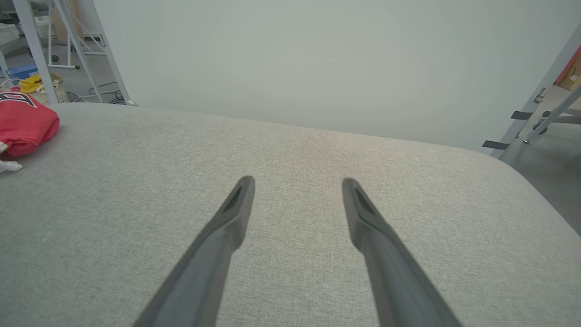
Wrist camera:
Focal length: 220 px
Question: By how much does the camera's distance to the point at (106, 29) exceed its distance to the point at (318, 264)?
Answer: 41.1 cm

Question: How far away does the point at (273, 129) sit from the point where this was shot?
Answer: 43.4 cm

Question: Of the point at (181, 201) and the point at (279, 251), which is a longer way from the camera?
Answer: The point at (181, 201)

Question: What depth does the camera see the point at (302, 235) at?
Answer: 24.1 cm

Question: How far off is the point at (157, 131) from whoever took this picture?
Answer: 39.3 cm

Question: Estimate the distance that separates the point at (302, 235) and the point at (181, 201).
Answer: 15.1 cm

